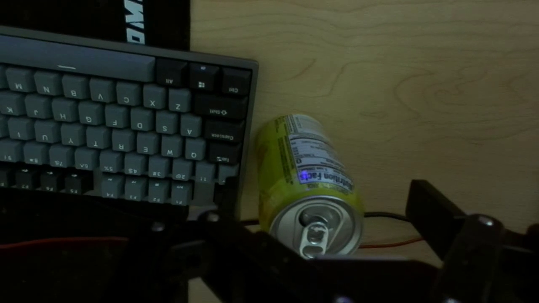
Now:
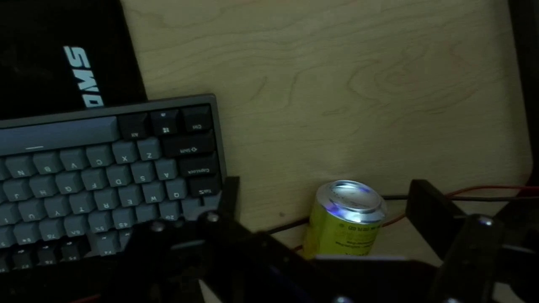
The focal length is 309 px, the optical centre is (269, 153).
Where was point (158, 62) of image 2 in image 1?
[211, 15]
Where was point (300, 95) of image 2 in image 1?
[343, 87]
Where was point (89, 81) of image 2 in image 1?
[137, 15]
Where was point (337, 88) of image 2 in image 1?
[382, 90]
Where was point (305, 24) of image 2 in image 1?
[370, 15]
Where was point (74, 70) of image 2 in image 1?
[125, 1]
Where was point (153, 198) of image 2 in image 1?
[170, 151]
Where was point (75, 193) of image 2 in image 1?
[94, 126]
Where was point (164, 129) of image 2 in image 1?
[200, 84]
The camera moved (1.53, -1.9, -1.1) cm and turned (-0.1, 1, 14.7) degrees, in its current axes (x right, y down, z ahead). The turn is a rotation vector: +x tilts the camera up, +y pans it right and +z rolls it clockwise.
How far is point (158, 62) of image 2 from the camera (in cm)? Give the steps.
In image 1: (211, 15)
Lens distortion: small
Without the rotation = (211, 15) rotated by (0.1, -1, -14.7) degrees = (172, 34)
Parallax in y = 34 - 62 = -28 px
Pixels from centre = 34 - 153 = -119 px
Depth = (focal length × move down - pixels from centre × move ahead) / parallax = (309 × (-1.9) - (-119) × (-1.1)) / (-28) = (-587.1 - 130.9) / (-28) = -718 / (-28) = 25.6 cm
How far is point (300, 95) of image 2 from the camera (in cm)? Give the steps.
In image 1: (343, 87)
Lens distortion: small
Without the rotation = (343, 87) rotated by (0.1, -1, -14.7) degrees = (318, 71)
Parallax in y = 71 - 95 = -24 px
Pixels from centre = 71 - 153 = -82 px
Depth = (focal length × move down - pixels from centre × move ahead) / parallax = (309 × (-1.9) - (-82) × (-1.1)) / (-24) = (-587.1 - 90.2) / (-24) = -677.3 / (-24) = 28.2 cm
